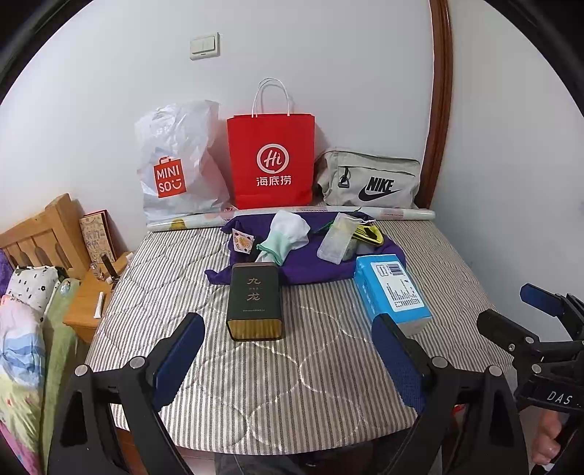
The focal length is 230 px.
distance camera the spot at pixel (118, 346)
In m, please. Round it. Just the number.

0.29

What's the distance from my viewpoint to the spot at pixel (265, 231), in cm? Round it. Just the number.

56

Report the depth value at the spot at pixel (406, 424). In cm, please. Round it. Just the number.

22

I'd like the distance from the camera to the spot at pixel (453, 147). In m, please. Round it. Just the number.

0.58

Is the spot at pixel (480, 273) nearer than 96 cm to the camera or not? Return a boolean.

true

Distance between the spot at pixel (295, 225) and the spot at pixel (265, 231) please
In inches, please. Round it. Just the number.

4

